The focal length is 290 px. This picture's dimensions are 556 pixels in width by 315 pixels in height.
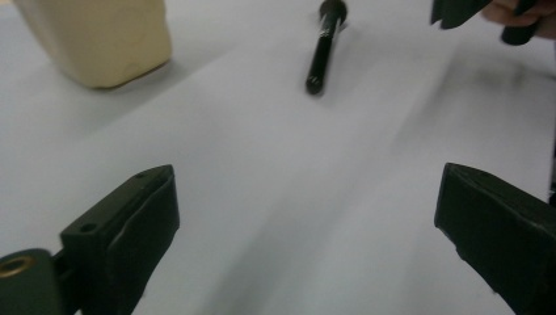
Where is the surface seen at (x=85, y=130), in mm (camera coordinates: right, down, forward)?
(-135, -19, 198)

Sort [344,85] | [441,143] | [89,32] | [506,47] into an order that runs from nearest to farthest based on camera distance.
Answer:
[89,32] < [441,143] < [344,85] < [506,47]

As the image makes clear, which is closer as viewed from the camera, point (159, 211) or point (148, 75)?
point (159, 211)

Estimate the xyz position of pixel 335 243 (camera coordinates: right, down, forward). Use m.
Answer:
(0.033, 0.050, 0.166)

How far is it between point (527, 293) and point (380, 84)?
0.783 feet

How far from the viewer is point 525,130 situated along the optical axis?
254mm

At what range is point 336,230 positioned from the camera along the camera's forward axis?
172mm

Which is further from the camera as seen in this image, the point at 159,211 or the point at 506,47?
the point at 506,47

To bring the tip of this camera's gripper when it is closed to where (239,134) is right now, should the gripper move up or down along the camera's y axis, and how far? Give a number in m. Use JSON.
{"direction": "up", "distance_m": 0.025}

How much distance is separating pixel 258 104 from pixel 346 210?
0.112 metres

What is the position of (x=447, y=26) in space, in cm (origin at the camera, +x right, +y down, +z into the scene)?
(11.1, -8.5, 18.4)

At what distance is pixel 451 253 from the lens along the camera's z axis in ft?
0.558

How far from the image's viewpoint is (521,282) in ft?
0.210

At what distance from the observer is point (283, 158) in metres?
0.203

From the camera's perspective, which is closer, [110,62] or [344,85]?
[110,62]

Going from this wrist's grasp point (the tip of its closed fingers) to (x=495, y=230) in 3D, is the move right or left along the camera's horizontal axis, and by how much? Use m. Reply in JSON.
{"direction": "right", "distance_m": 0.044}

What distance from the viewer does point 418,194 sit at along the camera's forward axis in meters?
0.195

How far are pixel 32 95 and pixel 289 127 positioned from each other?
19.6 cm

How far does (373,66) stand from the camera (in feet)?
0.962

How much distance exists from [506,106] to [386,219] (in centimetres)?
20.1

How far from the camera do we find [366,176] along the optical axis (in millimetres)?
201

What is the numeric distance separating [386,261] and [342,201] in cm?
4.3

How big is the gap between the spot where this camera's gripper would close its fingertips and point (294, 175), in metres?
0.081

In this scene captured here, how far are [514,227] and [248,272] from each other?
0.119 meters

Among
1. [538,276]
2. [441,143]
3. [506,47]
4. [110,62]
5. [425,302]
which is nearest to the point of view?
[538,276]

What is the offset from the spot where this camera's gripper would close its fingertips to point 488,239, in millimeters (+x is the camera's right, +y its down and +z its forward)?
(44, 13, -42)

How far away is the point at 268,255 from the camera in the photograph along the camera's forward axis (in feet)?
0.517
